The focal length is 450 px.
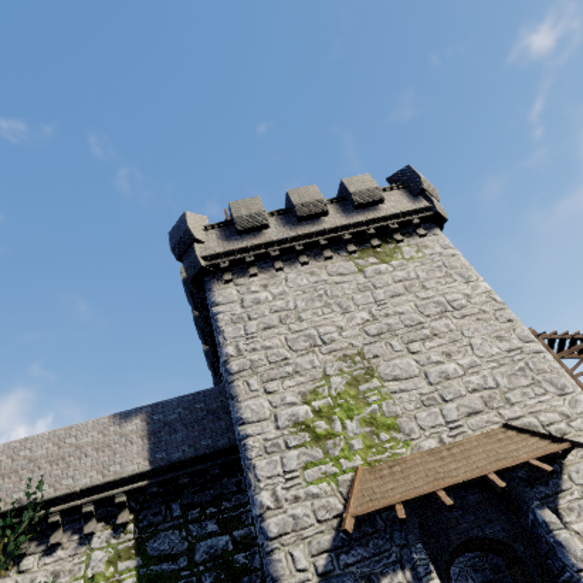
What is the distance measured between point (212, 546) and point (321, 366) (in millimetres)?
6197

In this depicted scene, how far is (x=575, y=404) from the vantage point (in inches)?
499

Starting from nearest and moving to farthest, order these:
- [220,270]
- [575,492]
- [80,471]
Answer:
[575,492]
[80,471]
[220,270]

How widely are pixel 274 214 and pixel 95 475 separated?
11717mm

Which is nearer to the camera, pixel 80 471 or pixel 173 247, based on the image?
pixel 80 471

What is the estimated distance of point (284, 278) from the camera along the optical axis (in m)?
17.1

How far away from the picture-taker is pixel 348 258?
1773 cm

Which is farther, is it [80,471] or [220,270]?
[220,270]

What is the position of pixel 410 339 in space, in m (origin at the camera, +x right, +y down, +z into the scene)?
(3.83, 1.57, 14.67)

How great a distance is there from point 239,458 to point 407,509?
6.03m

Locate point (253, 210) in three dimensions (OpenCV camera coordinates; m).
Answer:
(-1.60, -3.31, 18.71)

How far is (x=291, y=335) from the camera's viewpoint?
595 inches

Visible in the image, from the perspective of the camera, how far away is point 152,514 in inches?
549

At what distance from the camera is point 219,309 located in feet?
53.1

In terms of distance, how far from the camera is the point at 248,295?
16.6m

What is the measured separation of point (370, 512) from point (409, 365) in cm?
486

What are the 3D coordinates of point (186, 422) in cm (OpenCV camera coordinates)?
(-369, 458, 1582)

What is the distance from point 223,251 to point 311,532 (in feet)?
34.5

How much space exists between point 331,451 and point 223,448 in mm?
4474

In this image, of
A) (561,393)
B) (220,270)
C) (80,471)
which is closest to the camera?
(561,393)

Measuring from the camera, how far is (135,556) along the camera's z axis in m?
13.3

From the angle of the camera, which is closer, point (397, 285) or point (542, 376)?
point (542, 376)

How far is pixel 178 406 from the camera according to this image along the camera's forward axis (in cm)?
1628
